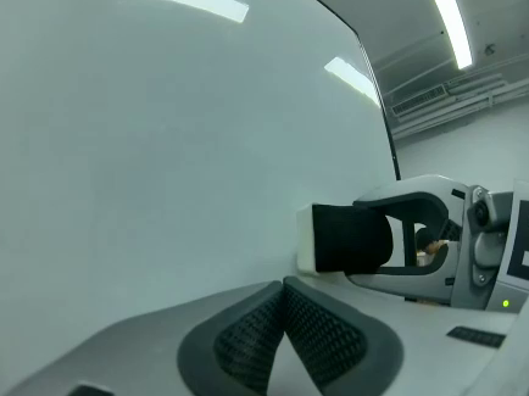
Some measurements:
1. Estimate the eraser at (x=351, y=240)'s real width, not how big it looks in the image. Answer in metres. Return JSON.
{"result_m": 0.054}
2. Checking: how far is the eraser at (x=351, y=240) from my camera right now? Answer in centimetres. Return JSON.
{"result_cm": 14.2}
